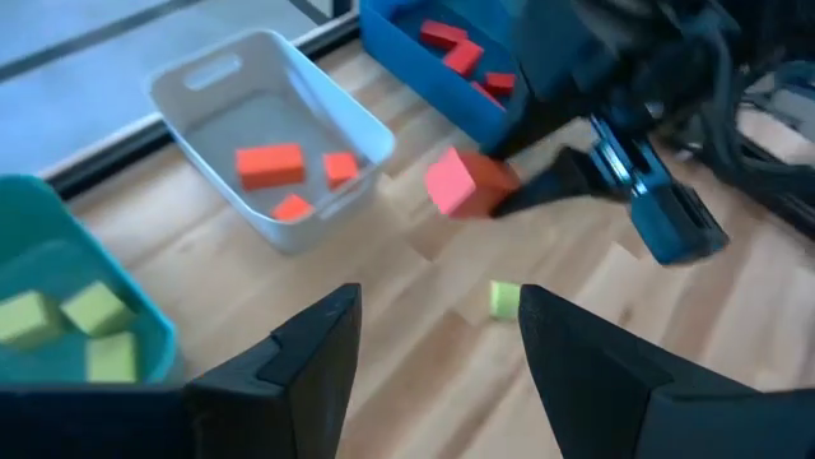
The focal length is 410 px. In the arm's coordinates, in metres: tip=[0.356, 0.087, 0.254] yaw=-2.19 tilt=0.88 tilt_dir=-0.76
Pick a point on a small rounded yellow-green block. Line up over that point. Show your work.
Small rounded yellow-green block: at (504, 291)
Where the gripper would land: (369, 415)
Error right in the picture: about 0.122 m
Error up in the picture: about 0.109 m
Picture right, in the arm's axes = (cos(yaw), sin(yaw)) = (cos(-2.19), sin(-2.19)) = (-0.580, -0.814)
Picture up, in the arm's axes = (-sin(yaw), cos(yaw)) = (0.814, -0.580)
Move = error right * picture right + error up * picture up = 0.122 * (-0.580, -0.814) + 0.109 * (0.814, -0.580) = (0.018, -0.163) m
Goal = tip + move = (0.356, 0.087) + (0.018, -0.163) = (0.374, -0.076) m
Distance to move = sqrt(0.018^2 + (-0.163)^2) = 0.164 m
Lined up already (within 0.02 m)? 0.164 >= 0.02, so no
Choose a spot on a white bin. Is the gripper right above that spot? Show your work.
White bin: at (247, 96)
Where the gripper would land: (369, 415)
Error right in the picture: about -0.150 m
Error up in the picture: about 0.313 m
Picture right, in the arm's axes = (cos(yaw), sin(yaw)) = (cos(-2.19), sin(-2.19)) = (-0.580, -0.814)
Picture up, in the arm's axes = (-sin(yaw), cos(yaw)) = (0.814, -0.580)
Move = error right * picture right + error up * picture up = -0.150 * (-0.580, -0.814) + 0.313 * (0.814, -0.580) = (0.342, -0.059) m
Goal = tip + move = (0.356, 0.087) + (0.342, -0.059) = (0.698, 0.028) m
Distance to move = sqrt(0.342^2 + (-0.059)^2) = 0.347 m
Lined up (within 0.02 m)? 0.347 >= 0.02, so no
